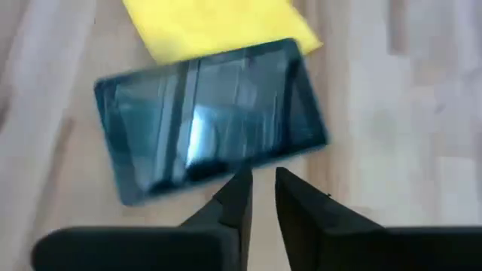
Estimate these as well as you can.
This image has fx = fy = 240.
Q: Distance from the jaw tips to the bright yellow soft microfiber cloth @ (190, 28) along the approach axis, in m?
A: 0.168 m along the approach axis.
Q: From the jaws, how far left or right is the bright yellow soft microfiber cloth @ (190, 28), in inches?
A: It's 2.5 in to the left.
